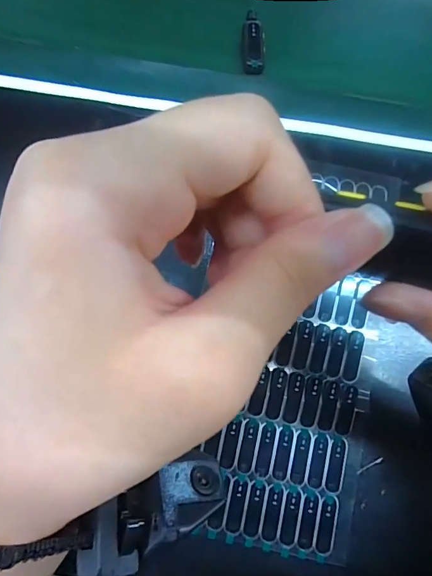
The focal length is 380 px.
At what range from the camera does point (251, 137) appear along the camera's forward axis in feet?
0.230

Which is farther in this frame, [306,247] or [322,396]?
[322,396]

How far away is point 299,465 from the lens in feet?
0.908

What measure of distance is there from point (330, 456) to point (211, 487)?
0.172m

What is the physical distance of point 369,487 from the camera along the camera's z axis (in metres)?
0.277

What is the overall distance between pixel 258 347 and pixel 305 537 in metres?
0.268

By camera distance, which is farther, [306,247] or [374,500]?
[374,500]

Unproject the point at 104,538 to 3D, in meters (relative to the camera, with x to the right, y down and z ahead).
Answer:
(-0.037, 0.084, 0.125)

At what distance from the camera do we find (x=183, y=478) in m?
0.135

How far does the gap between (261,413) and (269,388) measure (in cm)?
1.9

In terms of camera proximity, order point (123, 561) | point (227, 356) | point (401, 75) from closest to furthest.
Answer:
point (227, 356) → point (123, 561) → point (401, 75)

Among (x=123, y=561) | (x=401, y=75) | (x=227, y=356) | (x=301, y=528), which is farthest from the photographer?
(x=401, y=75)

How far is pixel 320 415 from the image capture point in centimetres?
27.9

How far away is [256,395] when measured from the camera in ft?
0.925

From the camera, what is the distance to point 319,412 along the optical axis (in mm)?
279

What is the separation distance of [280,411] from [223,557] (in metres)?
0.110

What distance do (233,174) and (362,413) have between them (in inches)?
10.20

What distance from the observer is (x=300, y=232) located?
0.078 meters

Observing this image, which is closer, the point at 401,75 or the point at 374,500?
the point at 374,500

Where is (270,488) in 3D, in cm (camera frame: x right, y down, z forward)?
(3.9, 14.6, 27.4)

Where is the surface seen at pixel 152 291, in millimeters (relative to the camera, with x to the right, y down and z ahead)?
(-12, 1, 68)

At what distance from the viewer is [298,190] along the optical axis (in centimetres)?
8.1

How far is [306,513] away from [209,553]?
0.076 m
